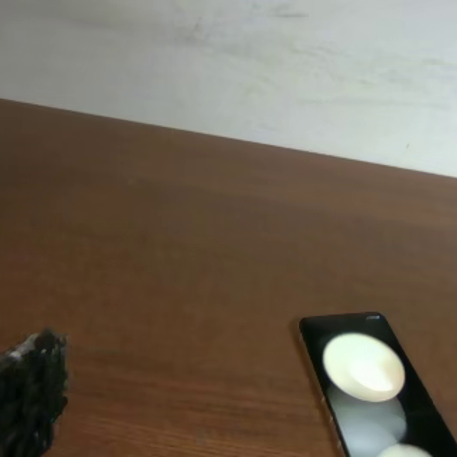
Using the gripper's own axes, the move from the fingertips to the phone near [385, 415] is 6.2 cm right, 17.2 cm down and 12.7 cm forward.
